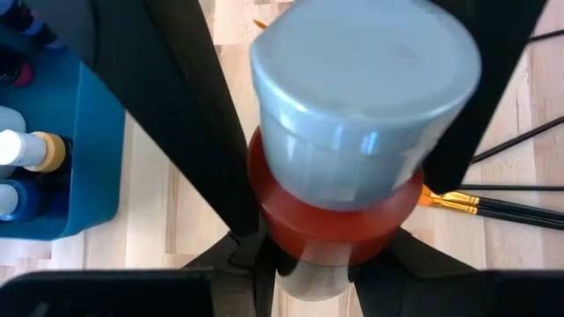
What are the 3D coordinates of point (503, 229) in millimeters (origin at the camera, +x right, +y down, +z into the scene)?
(197, 61, 254)

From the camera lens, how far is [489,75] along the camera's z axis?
1.62 inches

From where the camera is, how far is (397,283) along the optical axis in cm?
6.3

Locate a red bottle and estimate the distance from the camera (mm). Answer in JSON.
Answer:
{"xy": [347, 207], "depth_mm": 50}

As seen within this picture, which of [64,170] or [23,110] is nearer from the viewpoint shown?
[64,170]

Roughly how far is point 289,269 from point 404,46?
6.6 cm

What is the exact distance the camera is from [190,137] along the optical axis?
0.132ft

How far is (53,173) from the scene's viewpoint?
9.80 inches

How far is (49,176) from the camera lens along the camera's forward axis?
250 mm

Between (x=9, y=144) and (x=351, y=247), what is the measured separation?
270mm

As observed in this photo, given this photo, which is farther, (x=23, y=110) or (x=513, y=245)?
(x=23, y=110)

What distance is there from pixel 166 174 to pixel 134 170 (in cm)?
3.7

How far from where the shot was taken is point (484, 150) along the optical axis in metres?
0.263

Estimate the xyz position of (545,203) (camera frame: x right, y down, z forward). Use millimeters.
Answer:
(232, 38, 251)

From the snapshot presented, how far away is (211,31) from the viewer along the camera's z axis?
0.311m

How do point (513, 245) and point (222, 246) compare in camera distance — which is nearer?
point (222, 246)

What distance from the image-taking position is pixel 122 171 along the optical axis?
30.7cm

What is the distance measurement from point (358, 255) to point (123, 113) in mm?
321
